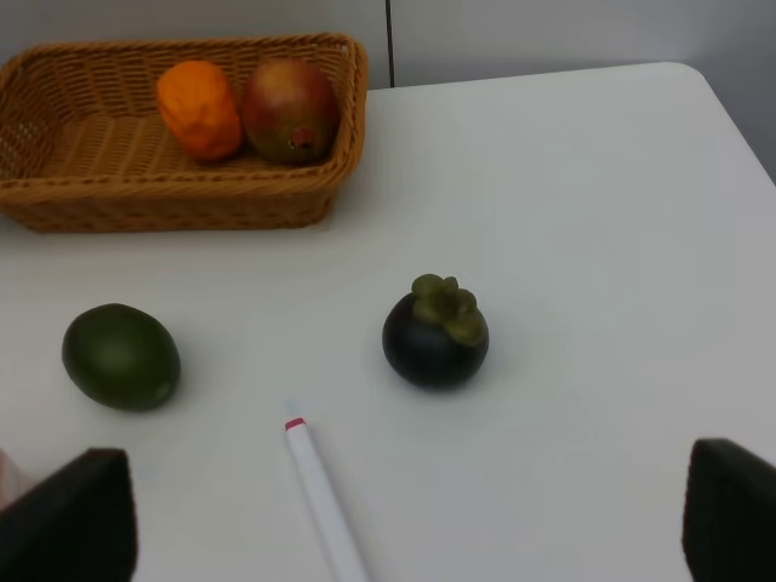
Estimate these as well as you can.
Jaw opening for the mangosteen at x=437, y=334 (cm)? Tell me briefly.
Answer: roughly 6.0 cm
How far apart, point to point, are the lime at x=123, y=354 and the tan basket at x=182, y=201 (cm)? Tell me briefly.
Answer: ~13.7 cm
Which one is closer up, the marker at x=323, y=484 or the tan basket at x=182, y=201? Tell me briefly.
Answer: Should be the marker.
